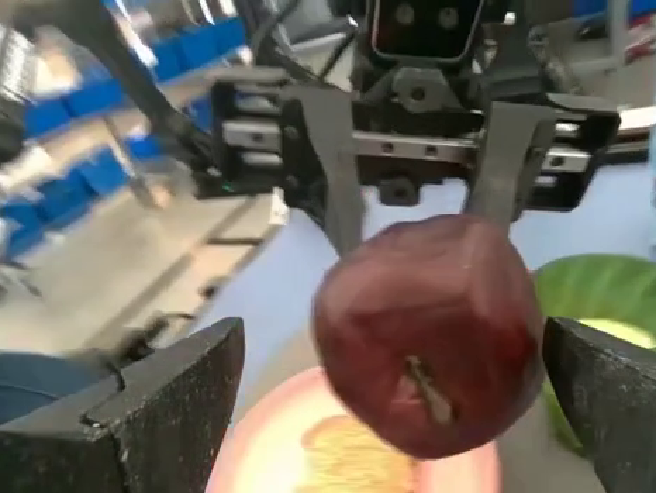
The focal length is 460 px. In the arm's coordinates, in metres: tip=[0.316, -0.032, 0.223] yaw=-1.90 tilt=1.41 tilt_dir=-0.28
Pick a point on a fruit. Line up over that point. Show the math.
Fruit: at (431, 338)
Going straight down, the gripper lands at: (391, 334)
Gap right in the image ≈ 0.009 m
Gap up in the image ≈ -0.007 m
Image right, in the arm's axes = (cos(yaw), sin(yaw)) = (cos(-1.90), sin(-1.90)) = (-0.323, -0.946)
Image up, in the arm's axes = (-sin(yaw), cos(yaw)) = (0.946, -0.323)
Move = gap right × image right + gap up × image up = 0.009 × (-0.323, -0.946) + (-0.007) × (0.946, -0.323) = (-0.010, -0.006) m
Goal = tip + move = (0.316, -0.032) + (-0.010, -0.006) = (0.306, -0.038) m
Length of the move = √((-0.010)² + (-0.006)²) = 0.012 m
Lined up to begin with (within 0.02 m)? 0.012 < 0.02, so yes
